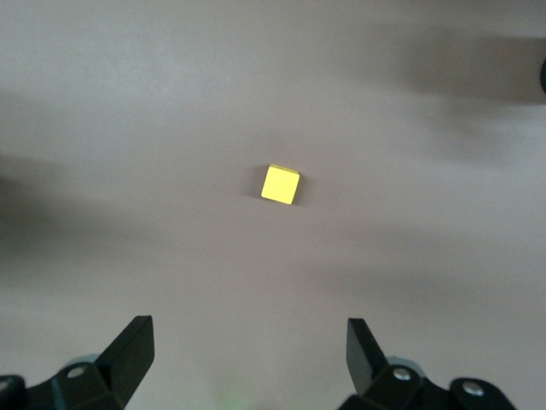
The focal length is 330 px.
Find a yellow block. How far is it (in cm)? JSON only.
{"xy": [281, 179], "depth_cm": 51.4}
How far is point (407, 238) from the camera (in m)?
0.574
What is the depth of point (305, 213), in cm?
57.2
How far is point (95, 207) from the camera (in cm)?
58.4
